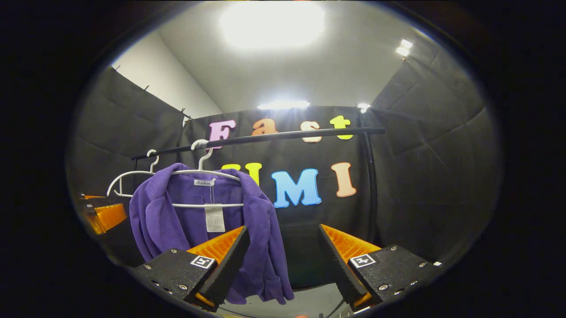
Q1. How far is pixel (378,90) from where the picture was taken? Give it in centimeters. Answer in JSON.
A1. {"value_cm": 223.2}

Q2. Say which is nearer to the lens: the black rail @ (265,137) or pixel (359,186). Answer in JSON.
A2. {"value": "black rail @ (265,137)"}

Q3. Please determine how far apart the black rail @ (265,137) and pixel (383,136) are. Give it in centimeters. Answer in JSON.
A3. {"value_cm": 94.1}

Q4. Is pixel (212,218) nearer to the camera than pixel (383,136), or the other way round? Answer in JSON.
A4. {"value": "pixel (212,218)"}

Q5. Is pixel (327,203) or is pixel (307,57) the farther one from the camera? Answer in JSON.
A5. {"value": "pixel (307,57)"}

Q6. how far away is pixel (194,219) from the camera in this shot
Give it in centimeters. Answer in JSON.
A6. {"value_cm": 28.1}

